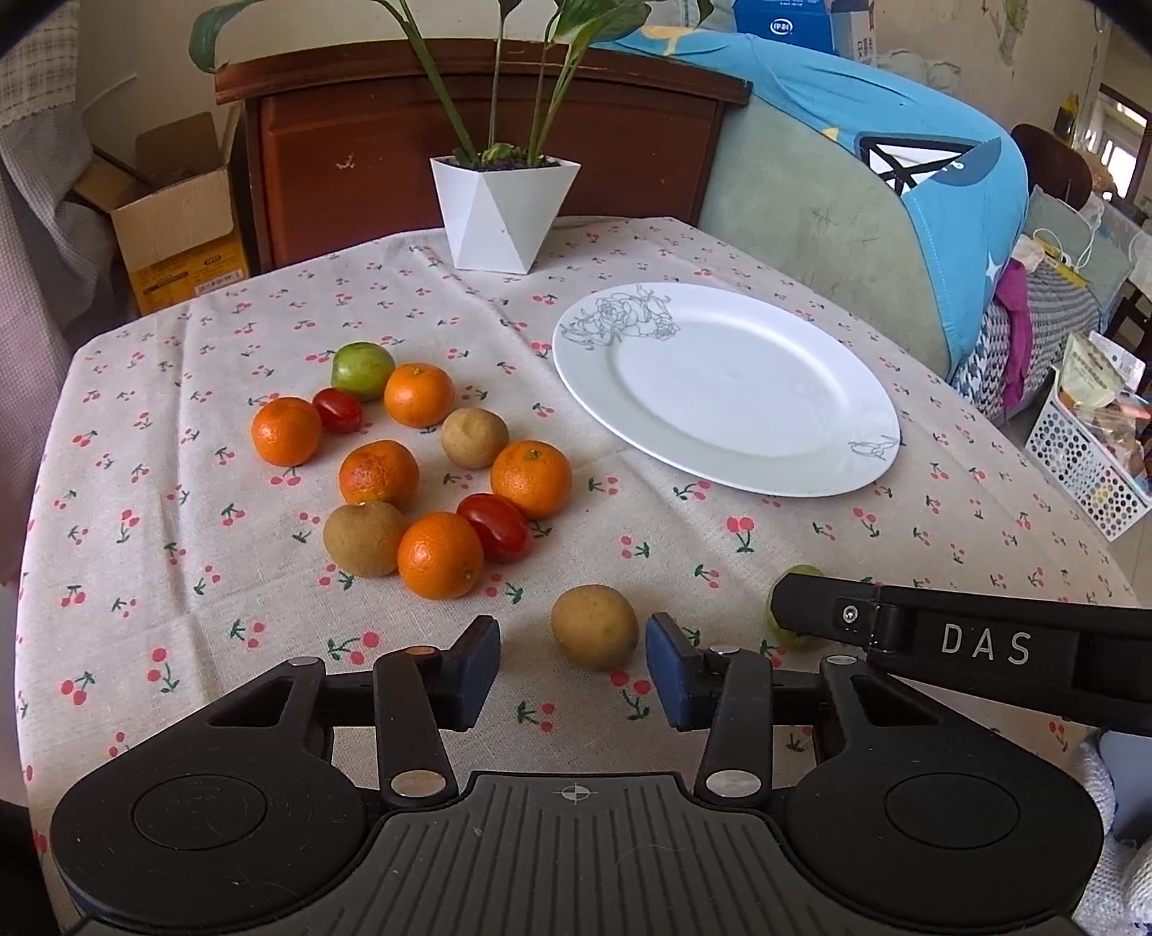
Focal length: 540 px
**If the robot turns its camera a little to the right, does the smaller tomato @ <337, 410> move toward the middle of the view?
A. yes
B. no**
B

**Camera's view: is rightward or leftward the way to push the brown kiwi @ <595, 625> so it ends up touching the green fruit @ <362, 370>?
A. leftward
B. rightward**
A

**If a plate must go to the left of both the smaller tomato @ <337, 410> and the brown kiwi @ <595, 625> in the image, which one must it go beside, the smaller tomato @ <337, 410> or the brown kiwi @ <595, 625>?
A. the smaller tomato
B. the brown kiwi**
A

